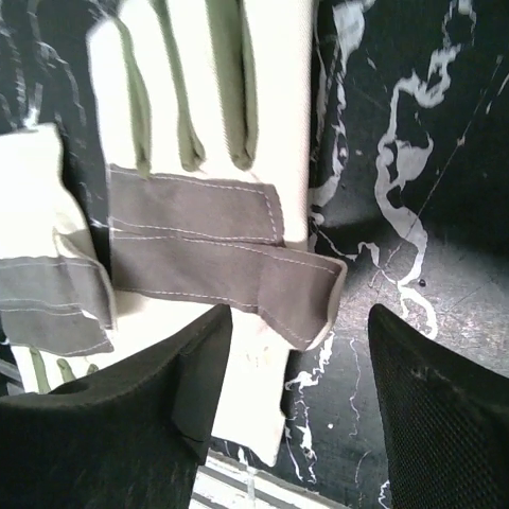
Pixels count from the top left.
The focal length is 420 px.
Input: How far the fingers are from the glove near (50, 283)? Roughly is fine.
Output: 23cm
